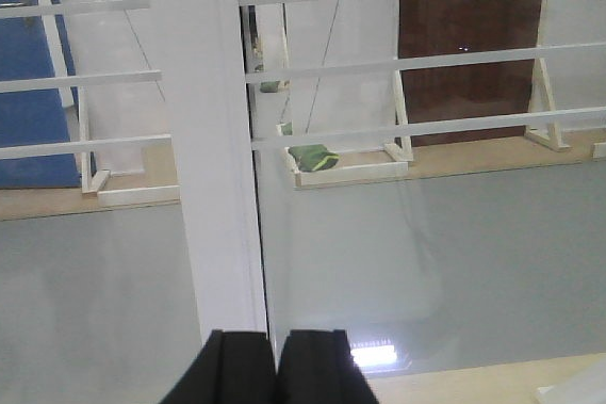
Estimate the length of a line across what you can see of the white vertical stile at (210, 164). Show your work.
Physical size: about 7.7 cm
Edges: (177, 170), (250, 159)
Size in pixels = sqrt((250 - 177)^2 + (170 - 159)^2) = 74 px
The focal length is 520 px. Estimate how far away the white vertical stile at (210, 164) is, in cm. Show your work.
Distance = focal length * physical size / size in pixels = 520 * 7.7 / 74 = 54.1 cm
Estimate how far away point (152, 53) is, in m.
0.503
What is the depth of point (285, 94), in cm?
52.6
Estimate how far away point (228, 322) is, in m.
0.609
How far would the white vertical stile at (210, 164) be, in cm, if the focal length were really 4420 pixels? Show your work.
Distance = focal length * physical size / size in pixels = 4420 * 7.7 / 74 = 459.9 cm
